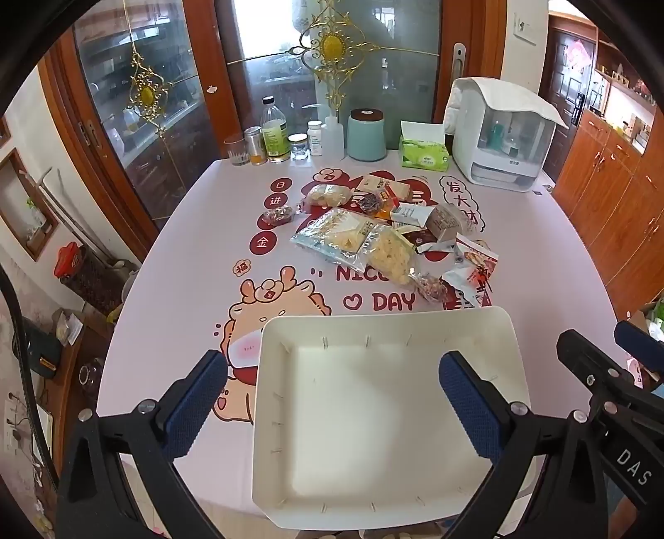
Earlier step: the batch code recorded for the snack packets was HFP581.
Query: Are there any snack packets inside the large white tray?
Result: No, it is empty.
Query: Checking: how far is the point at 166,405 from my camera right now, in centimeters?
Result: 6.5 centimetres
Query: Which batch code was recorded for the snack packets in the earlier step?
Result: HFP581
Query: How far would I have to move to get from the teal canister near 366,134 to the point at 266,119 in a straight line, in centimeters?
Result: 27.4 centimetres
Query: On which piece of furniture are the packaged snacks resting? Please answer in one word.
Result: Table
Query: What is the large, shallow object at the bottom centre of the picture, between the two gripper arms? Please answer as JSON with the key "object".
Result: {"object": "white tray"}
